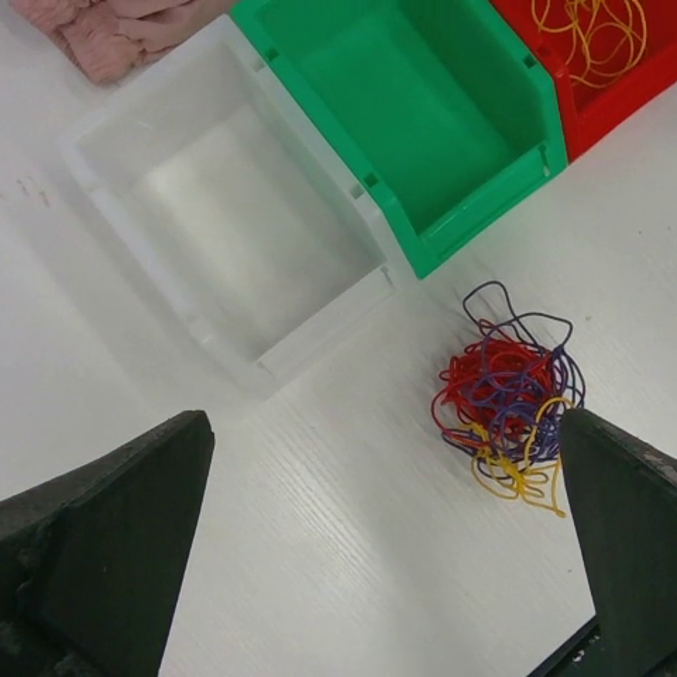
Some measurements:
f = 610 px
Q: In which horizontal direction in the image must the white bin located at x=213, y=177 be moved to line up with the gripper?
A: right
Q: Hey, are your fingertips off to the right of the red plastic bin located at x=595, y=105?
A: no
